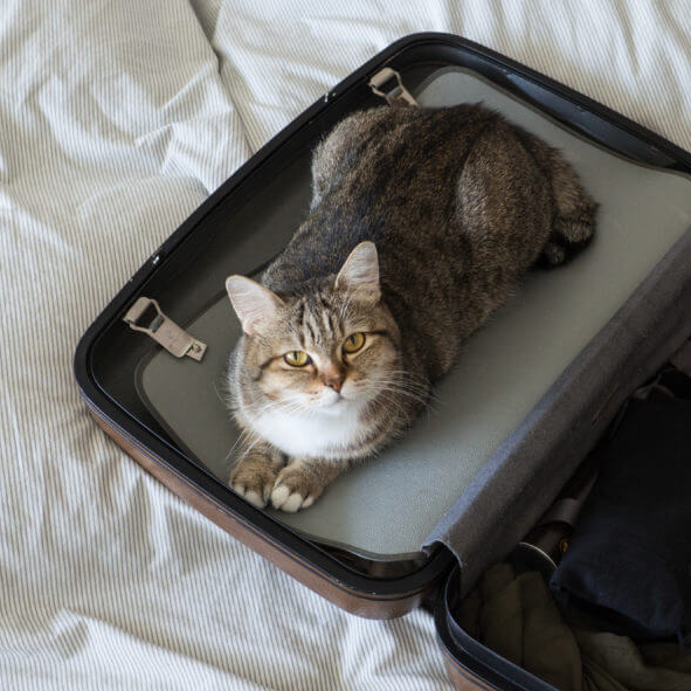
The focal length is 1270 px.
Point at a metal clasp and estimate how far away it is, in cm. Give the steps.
Location: (164, 330)
Edges: (130, 305), (202, 358)
Size in pixels = √((202 − 130)² + (358 − 305)²) = 89 px
True size ≈ 7.6 cm
Distance = focal length × true size / size in pixels = 1270 × 7.6 / 89 = 108.4 cm
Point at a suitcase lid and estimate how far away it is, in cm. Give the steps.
Location: (237, 244)
Edges: (161, 475), (626, 119)
Size in pixels = √((626 − 161)² + (475 − 119)²) = 586 px
True size ≈ 50.9 cm
Distance = focal length × true size / size in pixels = 1270 × 50.9 / 586 = 110.3 cm
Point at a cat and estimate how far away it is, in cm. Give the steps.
Location: (387, 285)
Edges: (233, 486), (510, 128)
Size in pixels = √((510 − 233)² + (486 − 128)²) = 453 px
True size ≈ 39.0 cm
Distance = focal length × true size / size in pixels = 1270 × 39.0 / 453 = 109.3 cm
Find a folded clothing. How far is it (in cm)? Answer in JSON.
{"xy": [641, 677], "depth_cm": 100.6}
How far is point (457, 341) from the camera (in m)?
1.134
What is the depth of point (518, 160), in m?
1.158
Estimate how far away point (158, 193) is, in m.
1.160
